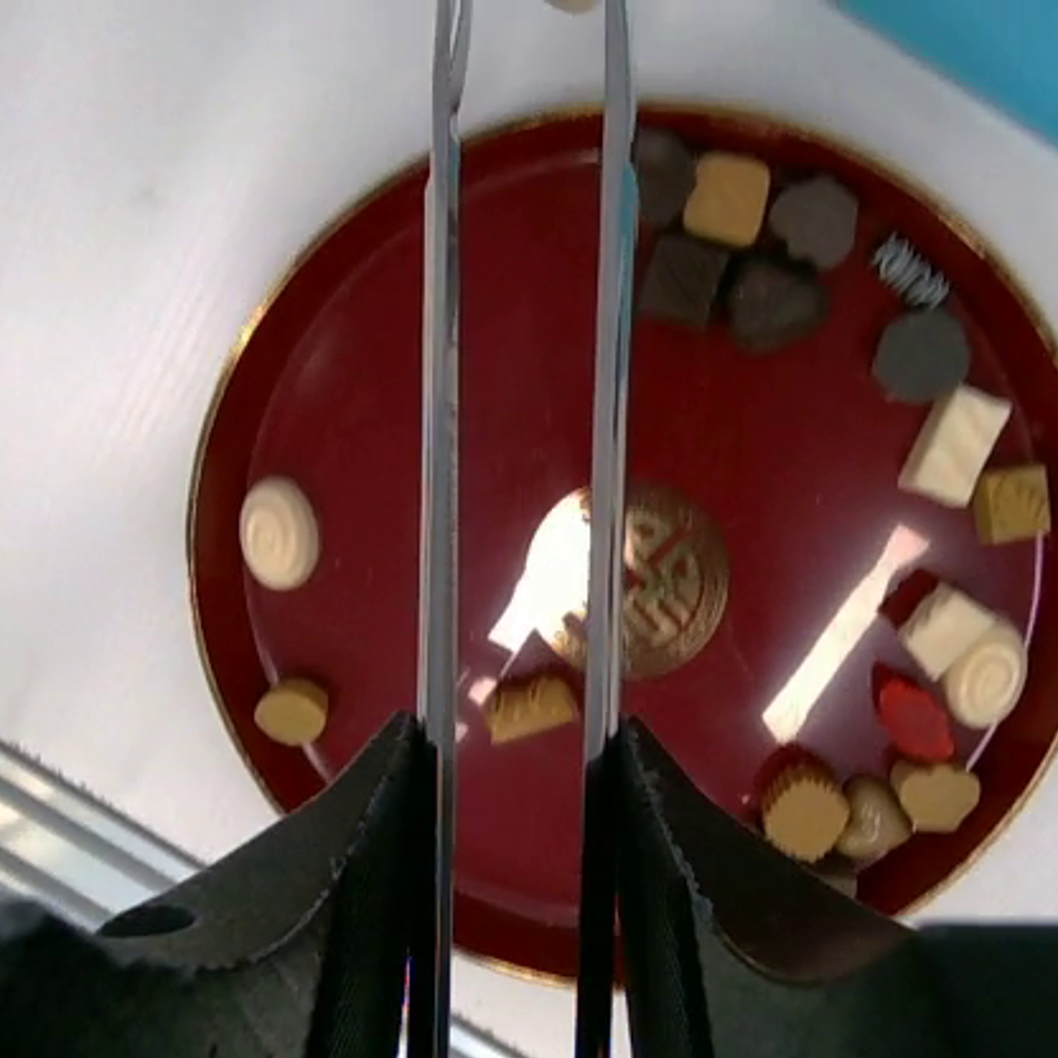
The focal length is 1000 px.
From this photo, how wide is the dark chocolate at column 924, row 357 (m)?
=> 0.028 m.
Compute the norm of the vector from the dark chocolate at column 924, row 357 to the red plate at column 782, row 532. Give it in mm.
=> 71 mm.
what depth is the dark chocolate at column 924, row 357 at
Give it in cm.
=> 30.6 cm.
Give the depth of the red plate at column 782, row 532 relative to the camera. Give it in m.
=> 0.339 m.
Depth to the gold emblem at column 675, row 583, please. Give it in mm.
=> 348 mm.
